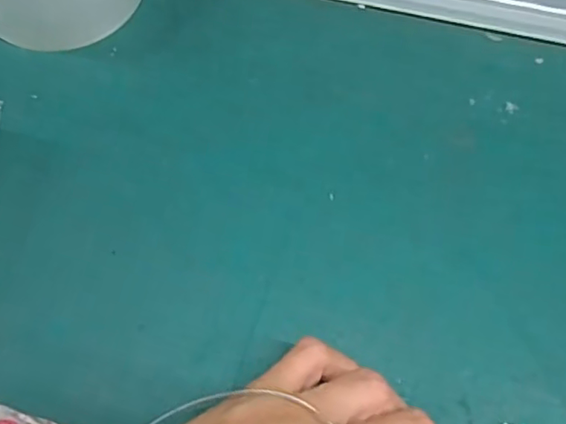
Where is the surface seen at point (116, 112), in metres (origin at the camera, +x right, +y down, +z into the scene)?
(-0.092, -0.055, 0.307)

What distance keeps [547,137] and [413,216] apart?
0.298 feet

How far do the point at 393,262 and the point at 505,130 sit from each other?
0.333ft

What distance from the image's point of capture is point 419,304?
0.279 meters

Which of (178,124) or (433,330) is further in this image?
(178,124)

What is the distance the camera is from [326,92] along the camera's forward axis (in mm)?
325

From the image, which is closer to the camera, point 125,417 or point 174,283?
point 125,417

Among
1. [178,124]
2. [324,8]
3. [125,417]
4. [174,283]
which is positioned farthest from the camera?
[324,8]

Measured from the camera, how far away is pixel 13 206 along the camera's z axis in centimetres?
26.6

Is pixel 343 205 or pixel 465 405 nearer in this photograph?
pixel 465 405

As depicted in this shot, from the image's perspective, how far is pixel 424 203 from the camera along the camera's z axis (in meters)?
0.299

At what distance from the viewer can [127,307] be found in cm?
26.4

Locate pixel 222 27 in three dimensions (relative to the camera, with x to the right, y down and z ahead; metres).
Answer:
(-0.037, -0.112, 0.339)

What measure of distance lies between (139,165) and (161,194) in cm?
2.1

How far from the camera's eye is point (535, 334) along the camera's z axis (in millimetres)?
278

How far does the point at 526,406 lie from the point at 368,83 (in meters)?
0.176

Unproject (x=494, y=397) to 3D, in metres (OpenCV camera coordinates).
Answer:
(0.089, 0.078, 0.265)

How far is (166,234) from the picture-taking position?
0.280m

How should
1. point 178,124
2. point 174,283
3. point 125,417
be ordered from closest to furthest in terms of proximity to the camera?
point 125,417
point 174,283
point 178,124

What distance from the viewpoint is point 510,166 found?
311mm

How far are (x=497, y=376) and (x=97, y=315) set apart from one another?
7.01 inches

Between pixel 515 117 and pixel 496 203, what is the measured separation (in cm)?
5.6

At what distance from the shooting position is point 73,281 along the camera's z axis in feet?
0.862
